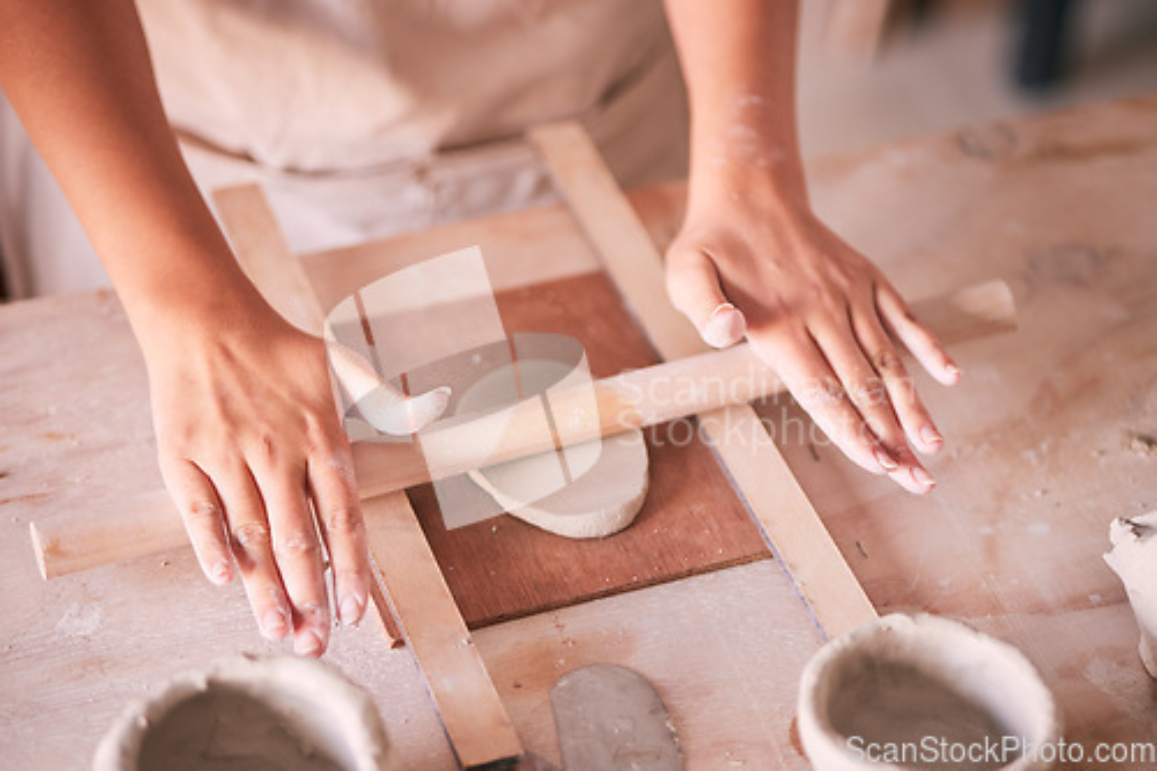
the brown wooden board est. width	16.8 cm
the wooden rolling pin length estimate	48.8 cm
the wooden rolling pin at column 510, row 434 distance from the brown wooden board at column 623, row 556	8.1 cm
depth at the flattened clay at column 586, row 464	85.4 cm
sensor-to-wooden slat at column 387, row 524 distance	82.7 cm
